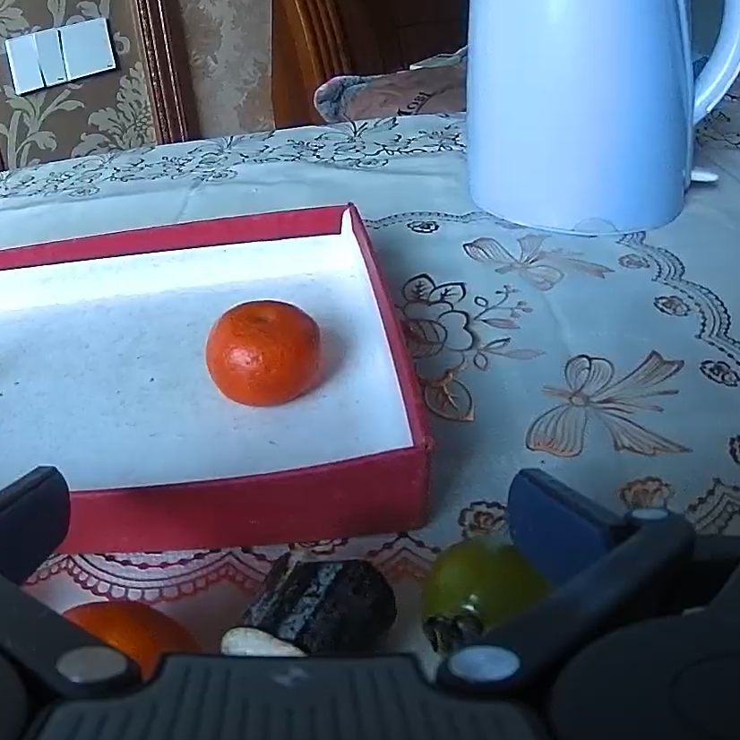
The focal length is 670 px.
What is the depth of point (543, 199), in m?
0.37
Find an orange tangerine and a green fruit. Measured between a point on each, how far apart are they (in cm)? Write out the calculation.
Orange tangerine: pixel (262, 353), depth ~ 23.8 cm
Green fruit: pixel (479, 581), depth ~ 13.5 cm
Difference across the image ~ 6.8 cm
Depth difference = 23.8 - 13.5 = 10.3 cm
Distance = sqrt(difference across the image**2 + depth difference**2) = sqrt(6.8**2 + 10.3**2) = 12.3 cm
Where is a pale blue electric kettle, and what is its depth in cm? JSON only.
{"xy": [587, 48], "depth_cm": 32.3}
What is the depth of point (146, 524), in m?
0.18
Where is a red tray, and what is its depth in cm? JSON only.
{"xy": [94, 519], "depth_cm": 18.1}
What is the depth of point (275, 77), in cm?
125.1
